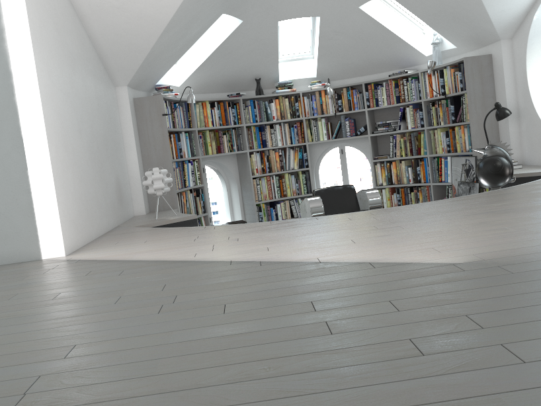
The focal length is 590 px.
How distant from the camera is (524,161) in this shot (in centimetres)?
686

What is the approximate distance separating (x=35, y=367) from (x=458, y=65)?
662 centimetres

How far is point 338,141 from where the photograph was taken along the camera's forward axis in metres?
9.09

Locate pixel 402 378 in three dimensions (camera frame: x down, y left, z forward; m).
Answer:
(0.41, -0.31, 1.37)

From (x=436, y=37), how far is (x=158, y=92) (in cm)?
370

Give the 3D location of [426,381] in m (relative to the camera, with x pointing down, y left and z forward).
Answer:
(0.41, -0.35, 1.34)

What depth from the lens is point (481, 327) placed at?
5.36 feet

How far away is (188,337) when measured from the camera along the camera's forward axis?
1896 mm

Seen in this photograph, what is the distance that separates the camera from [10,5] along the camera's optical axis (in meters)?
3.98

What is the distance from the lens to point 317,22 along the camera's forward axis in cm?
811

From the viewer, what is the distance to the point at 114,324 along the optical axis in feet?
7.13

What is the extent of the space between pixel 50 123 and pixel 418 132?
5.39 m

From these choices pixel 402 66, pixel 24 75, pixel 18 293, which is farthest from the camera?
pixel 402 66

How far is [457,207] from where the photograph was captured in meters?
4.07

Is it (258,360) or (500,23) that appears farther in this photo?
(500,23)

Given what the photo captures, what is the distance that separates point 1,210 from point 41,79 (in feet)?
3.14

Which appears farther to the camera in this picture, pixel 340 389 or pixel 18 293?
pixel 18 293

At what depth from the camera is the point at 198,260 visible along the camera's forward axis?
330 cm

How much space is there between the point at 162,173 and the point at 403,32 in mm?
3975

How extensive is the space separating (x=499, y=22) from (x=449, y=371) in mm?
5946

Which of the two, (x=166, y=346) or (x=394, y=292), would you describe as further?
(x=394, y=292)

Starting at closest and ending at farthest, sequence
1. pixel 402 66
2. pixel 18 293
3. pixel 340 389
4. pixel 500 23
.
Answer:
1. pixel 340 389
2. pixel 18 293
3. pixel 500 23
4. pixel 402 66

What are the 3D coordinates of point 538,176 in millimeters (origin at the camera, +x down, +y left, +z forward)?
(-267, -2671, 5817)
